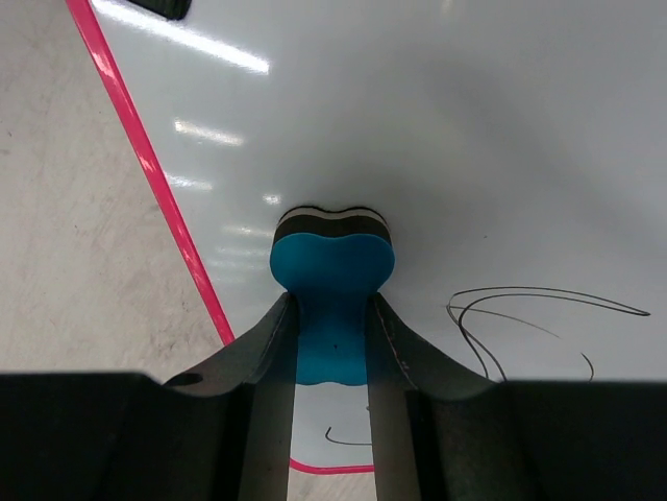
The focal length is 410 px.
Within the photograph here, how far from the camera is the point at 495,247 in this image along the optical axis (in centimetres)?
15.3

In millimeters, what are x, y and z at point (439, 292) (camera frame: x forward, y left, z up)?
(165, -43, -15)

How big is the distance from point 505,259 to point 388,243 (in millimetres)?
57

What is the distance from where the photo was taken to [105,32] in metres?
0.114

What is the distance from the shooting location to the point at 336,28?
4.56 inches

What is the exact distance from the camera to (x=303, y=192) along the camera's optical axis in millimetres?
142

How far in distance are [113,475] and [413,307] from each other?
14.8cm

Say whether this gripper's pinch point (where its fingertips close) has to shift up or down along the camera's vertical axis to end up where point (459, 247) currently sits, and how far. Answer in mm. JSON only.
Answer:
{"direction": "up", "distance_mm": 21}

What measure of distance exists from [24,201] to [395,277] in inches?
11.73

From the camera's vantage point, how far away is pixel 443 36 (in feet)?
0.380

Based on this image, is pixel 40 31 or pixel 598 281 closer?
pixel 598 281

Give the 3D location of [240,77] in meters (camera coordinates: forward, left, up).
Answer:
(0.122, 0.029, 0.054)

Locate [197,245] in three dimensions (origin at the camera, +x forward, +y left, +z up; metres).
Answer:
(0.153, 0.052, 0.004)

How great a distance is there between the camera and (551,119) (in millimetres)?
127

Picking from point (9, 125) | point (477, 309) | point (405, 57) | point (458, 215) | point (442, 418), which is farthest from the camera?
point (9, 125)

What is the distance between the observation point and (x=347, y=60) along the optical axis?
0.393 ft

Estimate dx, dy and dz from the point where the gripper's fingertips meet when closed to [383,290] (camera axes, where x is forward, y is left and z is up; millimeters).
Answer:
(16, -21, 4)

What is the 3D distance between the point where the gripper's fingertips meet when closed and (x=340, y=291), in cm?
1.5

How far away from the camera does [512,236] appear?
150mm

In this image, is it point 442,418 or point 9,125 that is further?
point 9,125

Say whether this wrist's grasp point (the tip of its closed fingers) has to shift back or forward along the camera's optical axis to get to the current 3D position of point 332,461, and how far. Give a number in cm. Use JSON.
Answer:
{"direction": "forward", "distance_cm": 7.5}

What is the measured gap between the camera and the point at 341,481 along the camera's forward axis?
0.851 ft

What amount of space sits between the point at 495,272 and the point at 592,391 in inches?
5.19

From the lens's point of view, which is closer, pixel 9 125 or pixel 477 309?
pixel 477 309

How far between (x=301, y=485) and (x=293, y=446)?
0.066 metres

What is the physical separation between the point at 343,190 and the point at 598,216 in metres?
0.093

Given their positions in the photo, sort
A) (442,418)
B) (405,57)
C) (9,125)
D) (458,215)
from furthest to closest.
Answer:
(9,125), (458,215), (405,57), (442,418)
